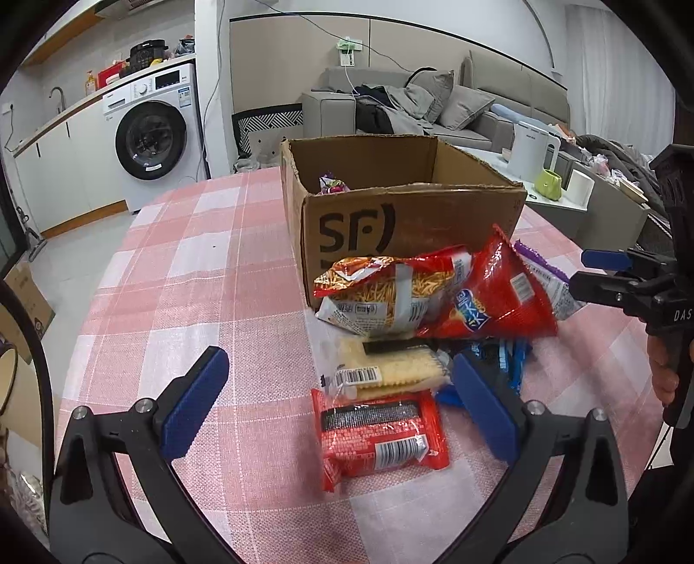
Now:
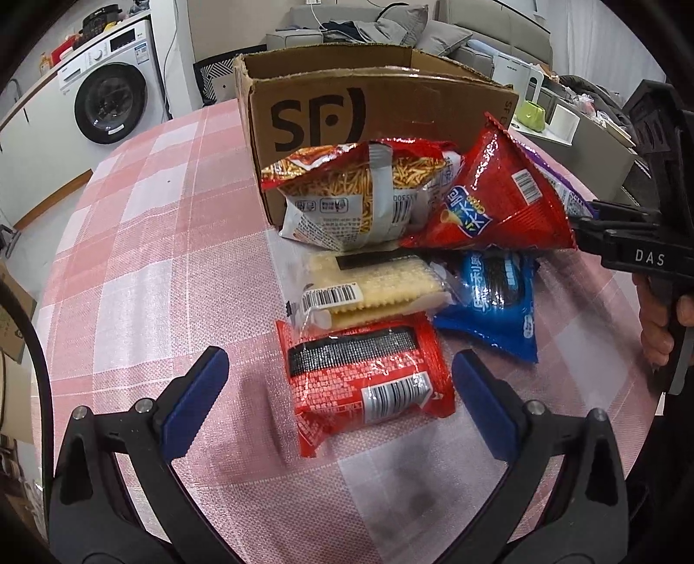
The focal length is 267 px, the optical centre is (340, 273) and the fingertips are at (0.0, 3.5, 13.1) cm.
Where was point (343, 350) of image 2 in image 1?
[364, 415]
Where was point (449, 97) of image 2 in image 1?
[465, 206]
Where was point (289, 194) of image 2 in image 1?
[333, 298]
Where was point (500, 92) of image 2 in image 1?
[509, 193]
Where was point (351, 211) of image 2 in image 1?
[379, 313]
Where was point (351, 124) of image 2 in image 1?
[382, 233]
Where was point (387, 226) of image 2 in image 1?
[405, 323]
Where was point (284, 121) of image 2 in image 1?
[329, 229]
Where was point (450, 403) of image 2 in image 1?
[443, 459]
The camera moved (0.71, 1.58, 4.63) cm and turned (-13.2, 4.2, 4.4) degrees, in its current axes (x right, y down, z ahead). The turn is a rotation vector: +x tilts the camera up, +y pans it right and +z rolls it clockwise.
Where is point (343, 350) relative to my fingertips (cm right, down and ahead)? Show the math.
In image 1: (364, 415)
Lens distortion: too large to triangulate
Depth by eye ≈ 12.3 cm
Right of the camera ≈ 0.2 cm
Down from the camera ≈ 3.7 cm
Offset = (right, down, depth) − fingertips = (0.2, 3.7, 12.3) − (0.0, 3.5, 13.1) = (0.2, 0.2, -0.8) cm
Between the fingers? yes
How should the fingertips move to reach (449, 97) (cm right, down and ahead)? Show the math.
In image 1: (465, 206)
Lens distortion: too large to triangulate
Depth by eye ≈ 15.9 cm
Right of the camera ≈ 8.3 cm
Down from the camera ≈ -13.4 cm
Offset = (right, down, depth) − fingertips = (8.3, -13.4, 15.9) − (0.0, 3.5, 13.1) = (8.3, -16.9, 2.8) cm
Between the fingers? no
